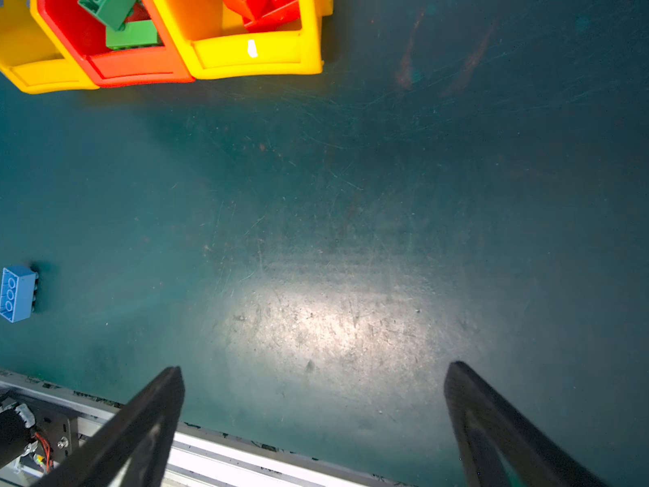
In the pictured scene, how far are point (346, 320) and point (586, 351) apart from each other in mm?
170

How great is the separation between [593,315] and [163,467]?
268 millimetres

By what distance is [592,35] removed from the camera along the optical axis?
0.623 feet

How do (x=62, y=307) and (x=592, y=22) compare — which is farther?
(x=62, y=307)

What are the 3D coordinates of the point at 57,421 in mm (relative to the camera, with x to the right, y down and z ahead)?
(-351, 218, 342)

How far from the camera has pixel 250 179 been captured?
257 mm

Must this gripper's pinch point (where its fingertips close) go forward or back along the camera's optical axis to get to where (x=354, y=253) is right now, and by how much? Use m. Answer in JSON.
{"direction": "forward", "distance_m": 0.146}

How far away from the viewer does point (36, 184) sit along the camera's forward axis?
1.075 ft

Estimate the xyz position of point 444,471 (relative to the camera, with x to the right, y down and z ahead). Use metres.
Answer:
(0.099, 0.178, 0.248)

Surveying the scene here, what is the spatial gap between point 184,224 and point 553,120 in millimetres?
325

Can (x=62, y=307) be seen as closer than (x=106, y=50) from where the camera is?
No

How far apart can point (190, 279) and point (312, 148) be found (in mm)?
183

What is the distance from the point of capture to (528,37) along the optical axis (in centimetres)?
19.7

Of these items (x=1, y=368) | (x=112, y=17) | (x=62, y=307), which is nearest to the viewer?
(x=112, y=17)

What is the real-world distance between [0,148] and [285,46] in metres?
0.445

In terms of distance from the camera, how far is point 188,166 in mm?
272

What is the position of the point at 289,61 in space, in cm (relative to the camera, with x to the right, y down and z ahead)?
(-2.8, -13.2, 20.4)

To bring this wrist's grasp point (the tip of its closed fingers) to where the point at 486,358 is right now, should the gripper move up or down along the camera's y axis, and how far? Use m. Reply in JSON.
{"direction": "down", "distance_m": 0.037}

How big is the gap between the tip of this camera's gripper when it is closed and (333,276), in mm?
155

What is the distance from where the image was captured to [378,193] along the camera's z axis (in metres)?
0.233

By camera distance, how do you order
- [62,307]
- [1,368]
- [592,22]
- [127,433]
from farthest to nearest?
[1,368] > [62,307] > [592,22] > [127,433]

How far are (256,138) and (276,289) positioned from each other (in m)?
0.137

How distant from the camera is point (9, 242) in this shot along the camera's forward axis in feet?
1.153

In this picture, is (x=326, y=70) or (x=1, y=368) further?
(x=1, y=368)

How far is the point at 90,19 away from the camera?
229mm

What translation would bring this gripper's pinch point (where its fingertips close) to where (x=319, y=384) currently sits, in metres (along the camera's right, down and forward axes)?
(0.003, 0.078, 0.169)

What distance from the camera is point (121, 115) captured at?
0.284m
